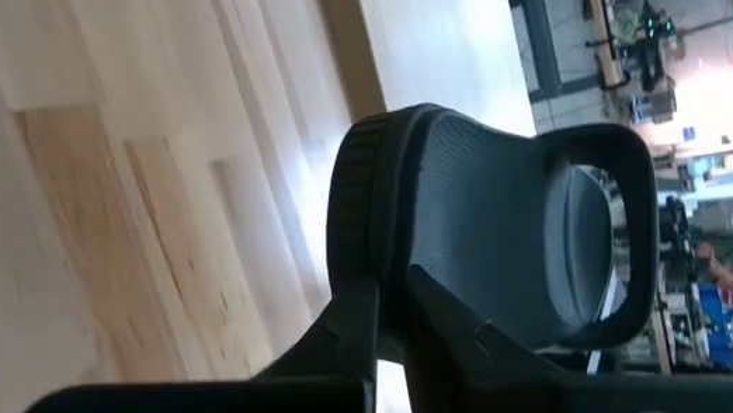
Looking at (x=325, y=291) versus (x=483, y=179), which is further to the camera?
(x=325, y=291)

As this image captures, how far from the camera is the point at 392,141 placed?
0.125m

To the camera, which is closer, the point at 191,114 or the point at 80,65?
the point at 80,65

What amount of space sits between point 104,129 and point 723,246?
394.1 cm

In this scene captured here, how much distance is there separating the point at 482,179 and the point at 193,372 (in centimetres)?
18.9

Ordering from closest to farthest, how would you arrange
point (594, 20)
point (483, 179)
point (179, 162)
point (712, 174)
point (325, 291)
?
point (483, 179)
point (179, 162)
point (325, 291)
point (594, 20)
point (712, 174)

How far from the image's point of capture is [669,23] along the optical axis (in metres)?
2.809

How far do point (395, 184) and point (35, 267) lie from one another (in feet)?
0.560

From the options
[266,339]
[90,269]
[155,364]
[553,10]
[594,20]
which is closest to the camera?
[90,269]

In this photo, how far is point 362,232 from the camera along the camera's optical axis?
11.3cm

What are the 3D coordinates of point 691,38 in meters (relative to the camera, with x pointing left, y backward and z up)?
(-2.321, -3.328, 1.200)

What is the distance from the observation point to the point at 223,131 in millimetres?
285

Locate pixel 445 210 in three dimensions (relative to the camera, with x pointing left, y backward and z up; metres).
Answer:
(-0.025, -0.145, -0.001)

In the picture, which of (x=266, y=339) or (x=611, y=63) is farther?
(x=611, y=63)

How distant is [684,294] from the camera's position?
3195 mm

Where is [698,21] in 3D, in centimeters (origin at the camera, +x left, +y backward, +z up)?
(-238.4, -335.1, 132.8)

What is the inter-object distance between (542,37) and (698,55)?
148.1cm

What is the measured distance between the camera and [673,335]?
3.135m

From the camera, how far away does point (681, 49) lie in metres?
3.366

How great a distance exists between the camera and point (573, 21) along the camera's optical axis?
9.102 feet

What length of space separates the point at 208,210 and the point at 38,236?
0.300ft

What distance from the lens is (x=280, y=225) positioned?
0.316 metres

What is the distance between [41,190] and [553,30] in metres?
3.125
